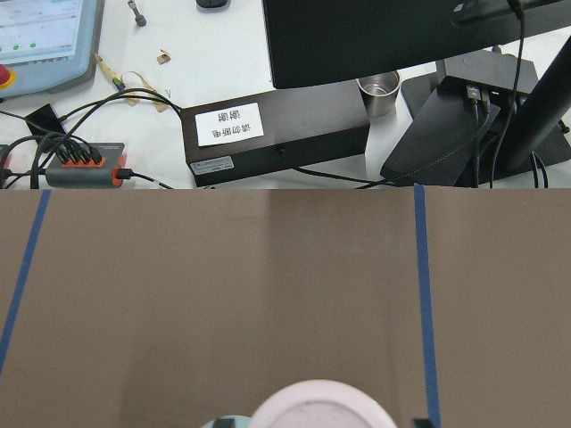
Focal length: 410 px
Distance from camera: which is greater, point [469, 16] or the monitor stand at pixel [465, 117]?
I'd go with the monitor stand at pixel [465, 117].

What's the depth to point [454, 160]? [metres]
About 0.501 metres from the camera.

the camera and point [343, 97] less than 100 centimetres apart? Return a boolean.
true

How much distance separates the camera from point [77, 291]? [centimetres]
That's 40.9 centimetres.

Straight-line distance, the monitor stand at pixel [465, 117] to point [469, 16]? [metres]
Roughly 0.155 metres in a straight line.

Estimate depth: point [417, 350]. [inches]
I'd say 14.4 inches.

